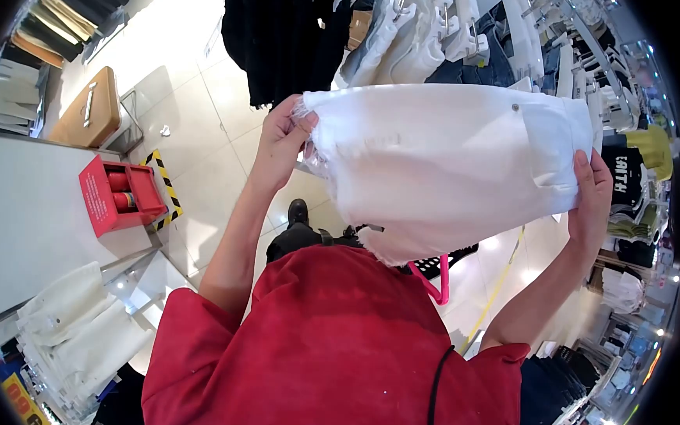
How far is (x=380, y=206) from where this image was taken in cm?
28.4

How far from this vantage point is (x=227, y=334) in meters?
0.229

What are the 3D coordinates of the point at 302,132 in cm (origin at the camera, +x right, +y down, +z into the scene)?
(-4.3, -9.3, 26.5)

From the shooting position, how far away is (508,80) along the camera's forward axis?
0.748ft

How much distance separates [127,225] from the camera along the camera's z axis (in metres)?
0.897

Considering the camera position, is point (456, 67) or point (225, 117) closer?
point (456, 67)

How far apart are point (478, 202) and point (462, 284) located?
166.2 cm

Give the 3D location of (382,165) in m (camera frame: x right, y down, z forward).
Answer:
(0.045, -0.050, 0.250)

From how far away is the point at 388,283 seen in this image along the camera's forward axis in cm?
38.9

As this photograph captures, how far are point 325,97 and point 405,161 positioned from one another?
0.105 meters

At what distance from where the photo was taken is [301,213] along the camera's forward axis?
134.6cm

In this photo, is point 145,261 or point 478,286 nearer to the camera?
point 145,261

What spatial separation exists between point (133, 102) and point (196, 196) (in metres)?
0.981

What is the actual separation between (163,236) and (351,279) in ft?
5.089

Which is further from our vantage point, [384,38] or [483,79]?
[483,79]

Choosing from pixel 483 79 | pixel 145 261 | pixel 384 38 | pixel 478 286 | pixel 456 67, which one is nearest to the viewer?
pixel 384 38

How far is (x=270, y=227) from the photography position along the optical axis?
1408 mm

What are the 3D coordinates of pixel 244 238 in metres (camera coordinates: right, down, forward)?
(-0.128, 0.035, 0.303)

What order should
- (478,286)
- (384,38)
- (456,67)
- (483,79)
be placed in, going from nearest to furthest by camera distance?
(384,38) → (483,79) → (456,67) → (478,286)

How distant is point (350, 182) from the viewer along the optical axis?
0.278 meters

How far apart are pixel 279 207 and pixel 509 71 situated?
129.5cm

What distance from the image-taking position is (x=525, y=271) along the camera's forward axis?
1822mm

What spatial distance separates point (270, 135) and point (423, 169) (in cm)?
17.5
